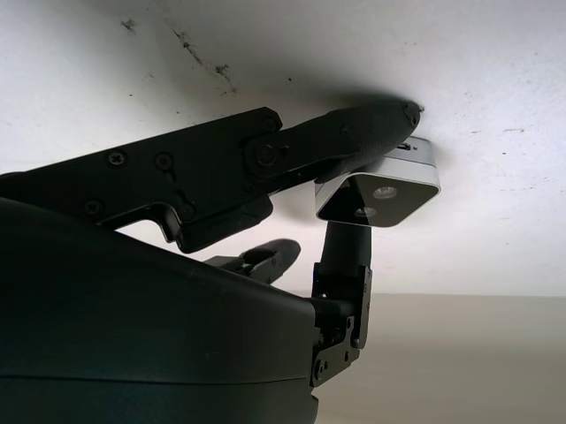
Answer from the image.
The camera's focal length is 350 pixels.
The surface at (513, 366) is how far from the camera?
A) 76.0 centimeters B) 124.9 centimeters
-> A
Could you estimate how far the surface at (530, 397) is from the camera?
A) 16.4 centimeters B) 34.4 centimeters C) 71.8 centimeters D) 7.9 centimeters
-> C
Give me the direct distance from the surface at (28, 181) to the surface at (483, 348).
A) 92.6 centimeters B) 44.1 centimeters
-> A
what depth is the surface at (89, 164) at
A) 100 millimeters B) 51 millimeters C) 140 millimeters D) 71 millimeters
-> D
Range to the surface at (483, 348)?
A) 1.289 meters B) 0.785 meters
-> B
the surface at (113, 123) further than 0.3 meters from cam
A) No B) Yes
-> A
